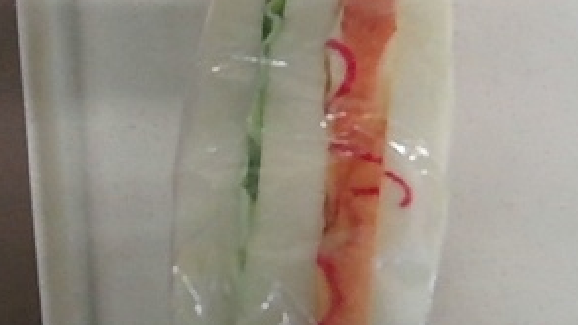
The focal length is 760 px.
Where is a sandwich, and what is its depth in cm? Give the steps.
Pixel: (313, 188)
Edges: (176, 194), (447, 208)
Size in pixels = sqrt((447 - 176)^2 + (208 - 194)^2) = 271 px
Actual size ≈ 4.6 cm
Distance = focal length * actual size / size in pixels = 760 * 4.6 / 271 = 12.9 cm
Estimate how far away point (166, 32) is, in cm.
21.7
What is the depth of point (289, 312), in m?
0.121
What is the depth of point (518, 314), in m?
0.231
